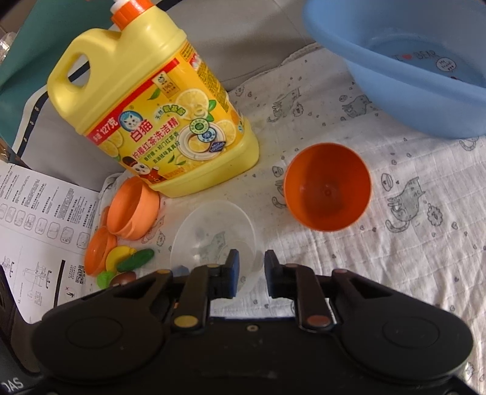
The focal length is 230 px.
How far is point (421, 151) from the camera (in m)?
0.161
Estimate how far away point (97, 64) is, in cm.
12.8
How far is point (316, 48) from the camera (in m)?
0.244
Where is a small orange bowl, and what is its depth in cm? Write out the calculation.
Location: (328, 181)
Opposite edges: (327, 142), (327, 231)
Size in pixels = 231 - 142 = 89 px
Real size ≈ 6.6 cm
Distance = focal length × real size / size in pixels = 230 × 6.6 / 89 = 17.1 cm
